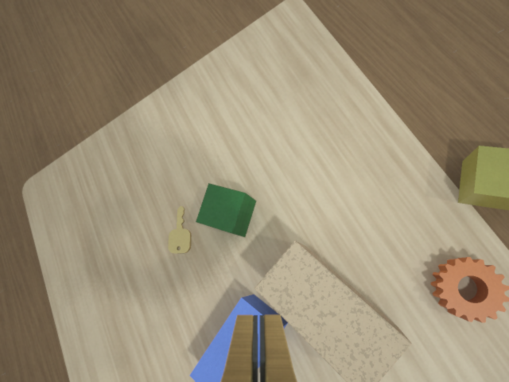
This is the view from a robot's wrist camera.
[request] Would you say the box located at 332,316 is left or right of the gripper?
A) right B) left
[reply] A
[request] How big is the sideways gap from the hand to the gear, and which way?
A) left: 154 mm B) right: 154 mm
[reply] B
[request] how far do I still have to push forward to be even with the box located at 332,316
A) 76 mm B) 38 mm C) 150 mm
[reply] A
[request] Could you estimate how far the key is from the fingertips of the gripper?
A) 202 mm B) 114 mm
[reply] A
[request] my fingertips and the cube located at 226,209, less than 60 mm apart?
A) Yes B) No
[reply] B
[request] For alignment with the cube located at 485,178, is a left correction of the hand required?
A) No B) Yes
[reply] A
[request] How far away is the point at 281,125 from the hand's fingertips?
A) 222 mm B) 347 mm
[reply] A
